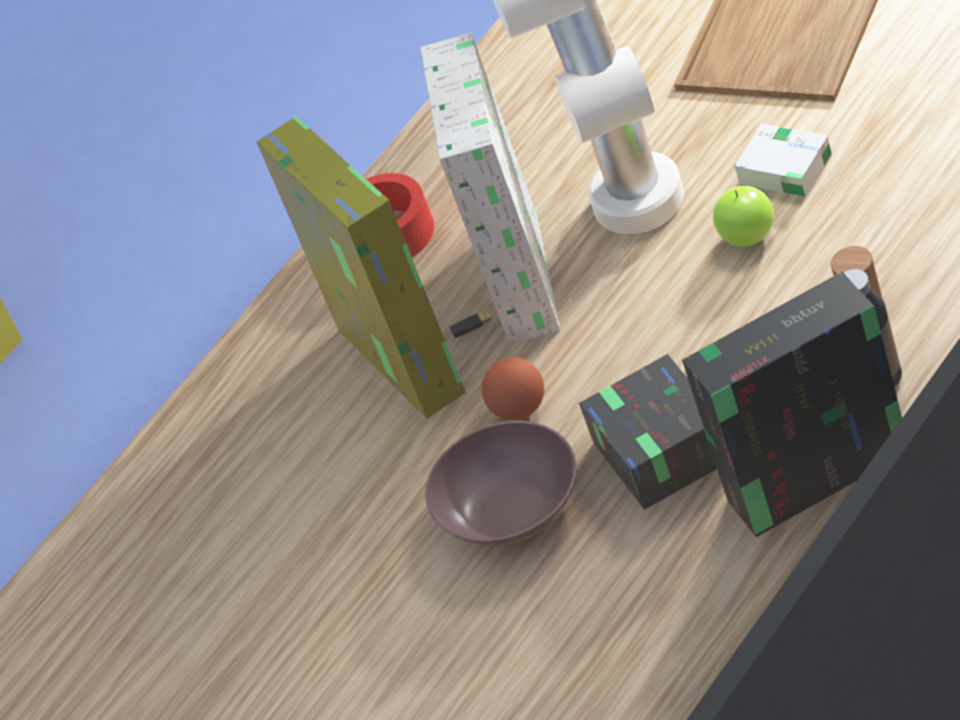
- depth at the bowl at column 501, row 483: 3.24 metres
- depth at the ball at column 512, row 388: 3.25 metres
- depth at the surface at column 751, row 389: 2.97 metres
